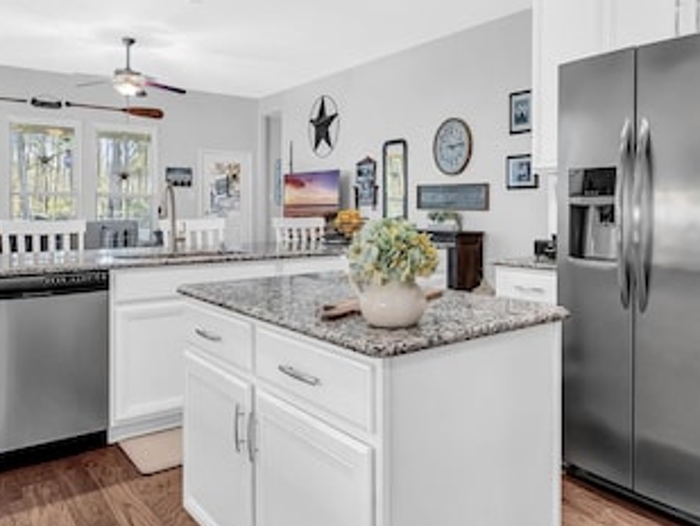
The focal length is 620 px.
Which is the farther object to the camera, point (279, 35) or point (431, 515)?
point (279, 35)

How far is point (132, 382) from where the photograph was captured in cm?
336

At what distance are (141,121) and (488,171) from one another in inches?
219

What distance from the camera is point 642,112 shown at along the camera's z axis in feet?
7.19

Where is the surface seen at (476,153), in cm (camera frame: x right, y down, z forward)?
(121, -104, 563)

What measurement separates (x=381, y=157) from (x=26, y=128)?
15.5 feet

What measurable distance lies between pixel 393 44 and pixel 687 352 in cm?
509

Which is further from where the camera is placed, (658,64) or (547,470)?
(658,64)

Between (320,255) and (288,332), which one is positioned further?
(320,255)

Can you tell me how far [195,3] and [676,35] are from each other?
439 centimetres

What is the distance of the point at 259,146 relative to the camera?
32.4 ft

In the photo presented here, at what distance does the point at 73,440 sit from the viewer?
331 centimetres

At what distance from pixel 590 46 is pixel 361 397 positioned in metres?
2.22

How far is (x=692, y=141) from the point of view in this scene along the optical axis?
204cm

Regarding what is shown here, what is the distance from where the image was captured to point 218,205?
970 cm

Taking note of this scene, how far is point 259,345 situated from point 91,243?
278 inches

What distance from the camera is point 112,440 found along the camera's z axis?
342 cm

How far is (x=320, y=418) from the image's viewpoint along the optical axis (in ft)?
5.18

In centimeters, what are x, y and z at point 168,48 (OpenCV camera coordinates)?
(-194, -238, 698)

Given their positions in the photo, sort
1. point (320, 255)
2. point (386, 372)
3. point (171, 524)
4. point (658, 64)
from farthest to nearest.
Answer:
point (320, 255) > point (171, 524) > point (658, 64) > point (386, 372)

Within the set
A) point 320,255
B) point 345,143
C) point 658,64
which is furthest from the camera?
point 345,143

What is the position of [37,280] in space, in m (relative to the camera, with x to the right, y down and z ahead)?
(-1.41, 0.06, 3.13)

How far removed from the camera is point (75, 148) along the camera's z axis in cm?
872
